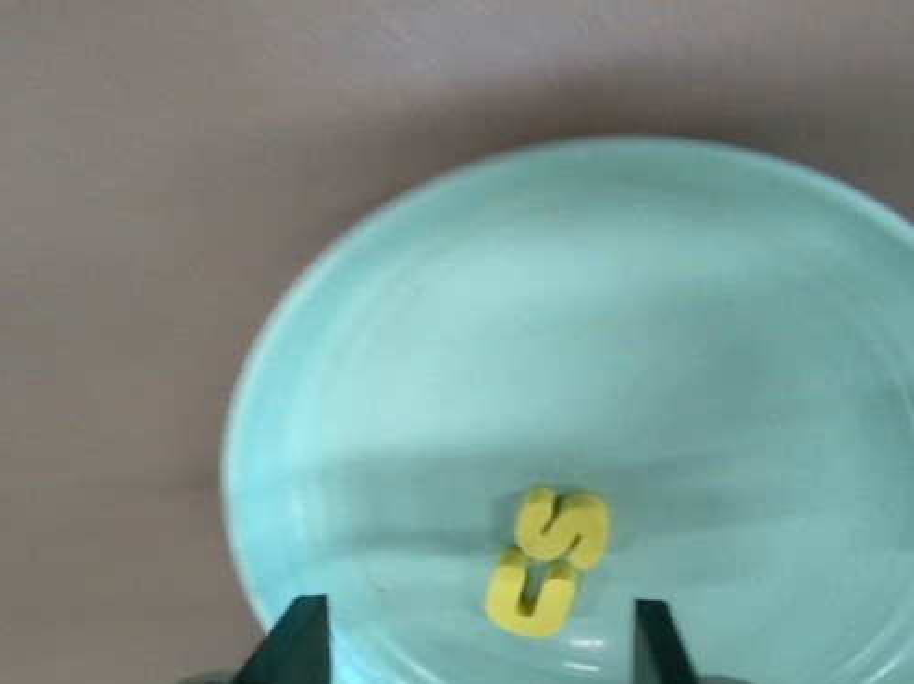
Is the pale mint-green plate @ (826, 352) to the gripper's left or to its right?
Right
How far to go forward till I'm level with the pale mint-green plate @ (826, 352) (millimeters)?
15 mm
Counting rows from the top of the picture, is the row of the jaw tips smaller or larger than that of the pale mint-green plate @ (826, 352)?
Larger
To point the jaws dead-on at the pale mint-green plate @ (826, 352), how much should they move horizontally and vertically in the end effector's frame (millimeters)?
81 mm to the right and 63 mm up
